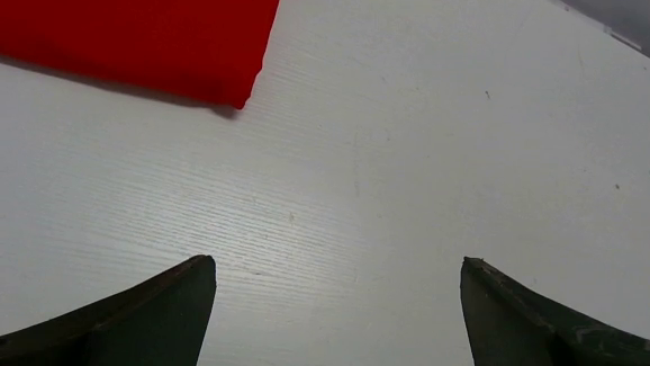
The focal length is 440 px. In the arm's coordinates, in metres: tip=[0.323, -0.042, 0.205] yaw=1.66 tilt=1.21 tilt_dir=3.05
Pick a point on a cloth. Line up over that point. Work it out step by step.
Cloth: pixel (165, 16)
Where the gripper would land: (229, 307)
Offset right in the image: about -0.069 m
Offset up in the image: about 0.201 m
Image right, in the arm's axes = (cos(yaw), sin(yaw)) = (cos(1.66), sin(1.66)) = (-0.089, 0.996)
Image up, in the arm's axes = (-sin(yaw), cos(yaw)) = (-0.996, -0.089)
Move = offset right * image right + offset up * image up = -0.069 * (-0.089, 0.996) + 0.201 * (-0.996, -0.089) = (-0.194, -0.087) m
Goal = tip + move = (0.323, -0.042) + (-0.194, -0.087) = (0.129, -0.129) m
Distance to move = sqrt((-0.194)^2 + (-0.087)^2) = 0.213 m
Lined up already (within 0.02 m)? 0.213 >= 0.02, so no
